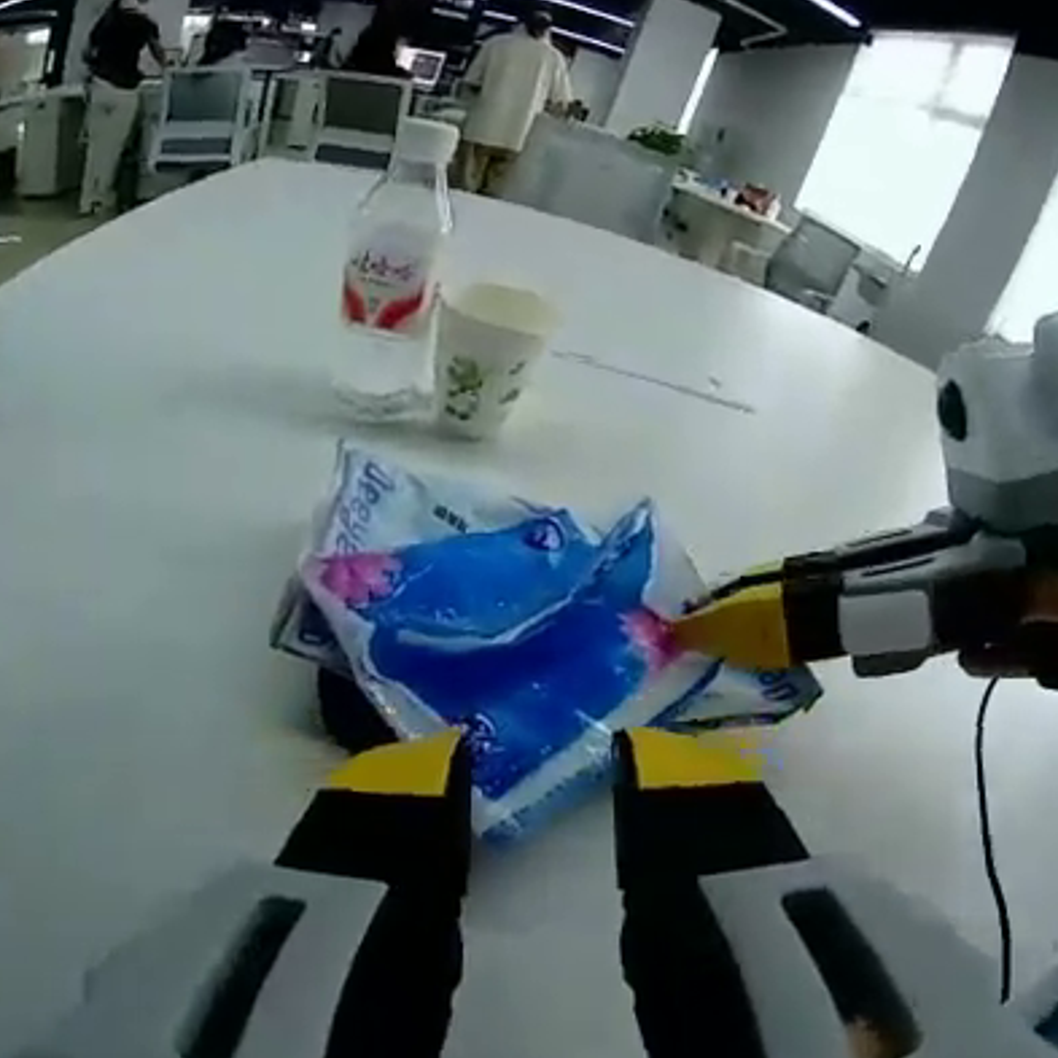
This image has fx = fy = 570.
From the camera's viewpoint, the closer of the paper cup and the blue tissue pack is the blue tissue pack.
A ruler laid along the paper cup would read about 93 millimeters.
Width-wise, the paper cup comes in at 57 millimeters.
